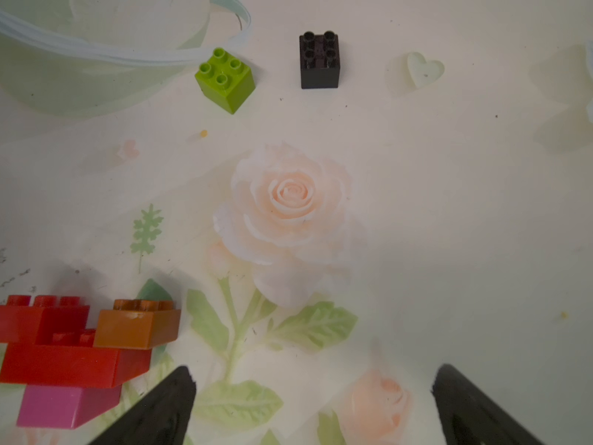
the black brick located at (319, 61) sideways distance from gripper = right by 0.003 metres
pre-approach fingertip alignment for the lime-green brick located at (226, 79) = left by 0.068 metres, up by 0.100 metres
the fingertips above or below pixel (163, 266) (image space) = below
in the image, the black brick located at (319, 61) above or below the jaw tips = above
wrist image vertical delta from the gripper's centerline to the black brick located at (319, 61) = up by 0.113 metres
